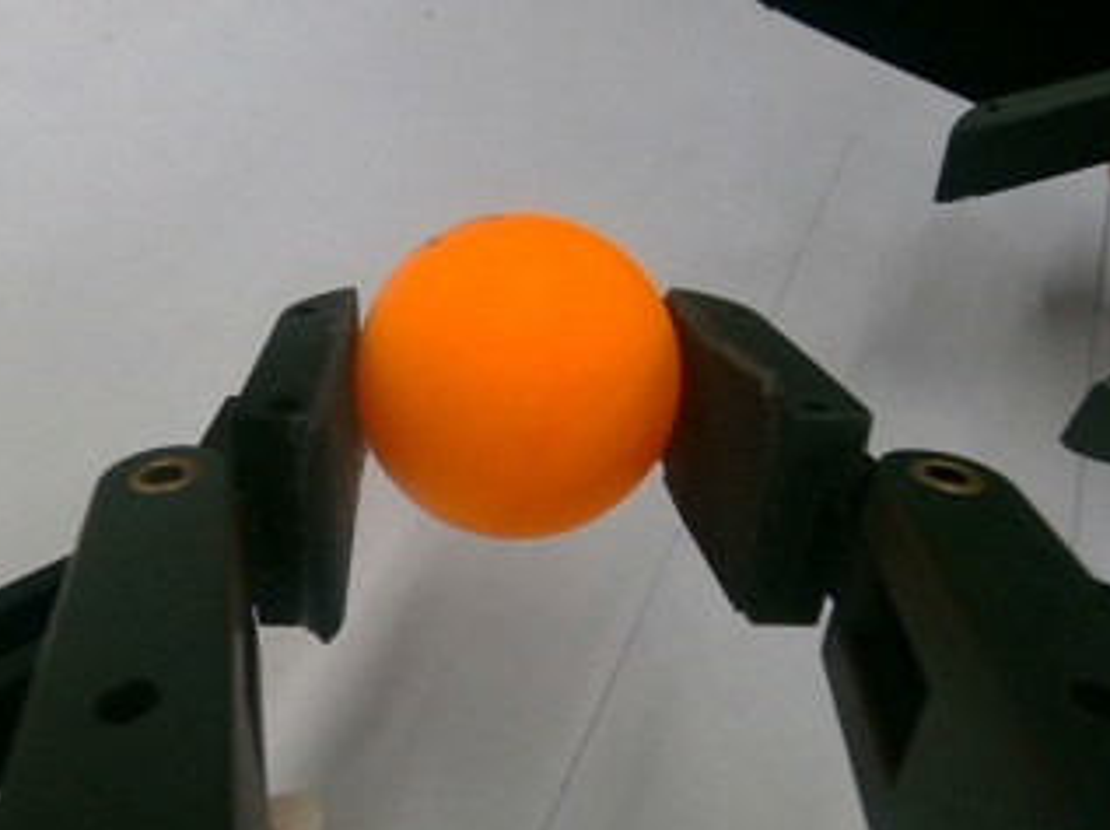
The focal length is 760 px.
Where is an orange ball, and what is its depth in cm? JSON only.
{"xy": [516, 365], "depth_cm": 8.6}
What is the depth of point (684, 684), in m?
0.157
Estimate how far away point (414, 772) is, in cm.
13.9
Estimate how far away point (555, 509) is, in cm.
9.2
